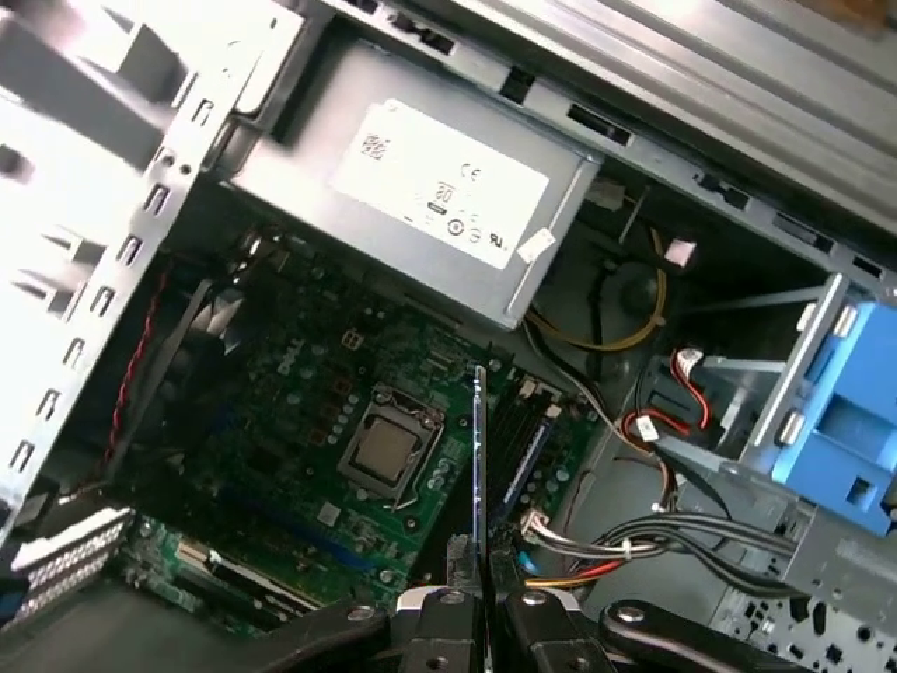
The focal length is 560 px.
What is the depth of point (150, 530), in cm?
36.4
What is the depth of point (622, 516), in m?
0.384
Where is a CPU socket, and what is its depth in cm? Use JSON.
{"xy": [397, 433], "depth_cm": 36.1}
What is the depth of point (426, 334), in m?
0.368
